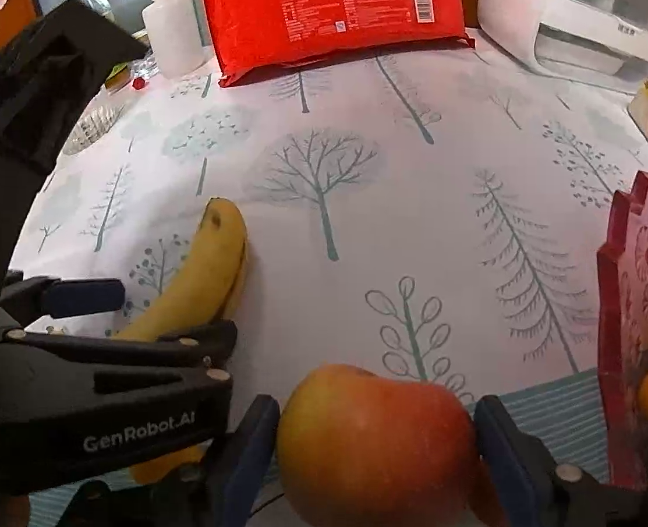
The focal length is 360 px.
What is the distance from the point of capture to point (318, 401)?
92mm

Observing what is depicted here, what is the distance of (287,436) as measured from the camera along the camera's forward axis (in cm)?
9.0

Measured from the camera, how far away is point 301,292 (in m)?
0.18

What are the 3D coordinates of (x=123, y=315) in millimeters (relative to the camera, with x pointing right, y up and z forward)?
(-120, -27, 186)

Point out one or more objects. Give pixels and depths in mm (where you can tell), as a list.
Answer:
- red-yellow apple (374, 448): 78 mm
- pink fruit tray (616, 233): 108 mm
- red packet (333, 0)
- white appliance (578, 6)

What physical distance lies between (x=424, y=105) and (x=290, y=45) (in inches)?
5.61

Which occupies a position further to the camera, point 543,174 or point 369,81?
point 369,81

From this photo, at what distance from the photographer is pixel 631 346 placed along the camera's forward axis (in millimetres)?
119

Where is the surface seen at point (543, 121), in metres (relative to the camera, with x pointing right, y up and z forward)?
(0.196, 0.139, 0.266)

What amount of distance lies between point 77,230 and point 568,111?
1.524ft

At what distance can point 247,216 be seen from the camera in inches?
8.55

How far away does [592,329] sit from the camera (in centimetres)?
15.3

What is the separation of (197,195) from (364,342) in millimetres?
154

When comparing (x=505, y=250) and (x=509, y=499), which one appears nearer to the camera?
(x=509, y=499)

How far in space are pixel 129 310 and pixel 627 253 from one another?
0.26m

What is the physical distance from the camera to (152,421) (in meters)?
0.08

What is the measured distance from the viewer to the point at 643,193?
120 mm

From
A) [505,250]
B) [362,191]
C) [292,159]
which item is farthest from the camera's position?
[292,159]
